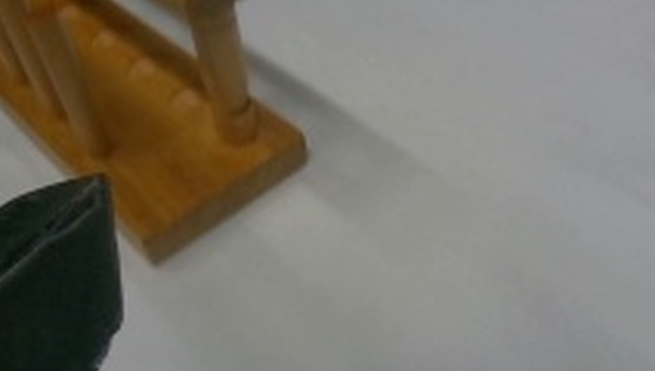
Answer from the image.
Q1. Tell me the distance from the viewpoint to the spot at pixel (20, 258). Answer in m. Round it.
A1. 0.07 meters

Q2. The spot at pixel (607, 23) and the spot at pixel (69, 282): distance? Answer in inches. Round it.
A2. 12 inches

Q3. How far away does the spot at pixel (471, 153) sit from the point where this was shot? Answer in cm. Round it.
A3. 25 centimeters

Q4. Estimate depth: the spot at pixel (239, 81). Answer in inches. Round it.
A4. 9 inches

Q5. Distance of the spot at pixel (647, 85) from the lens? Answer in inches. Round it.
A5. 11 inches

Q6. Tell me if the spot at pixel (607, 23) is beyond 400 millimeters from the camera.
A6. no

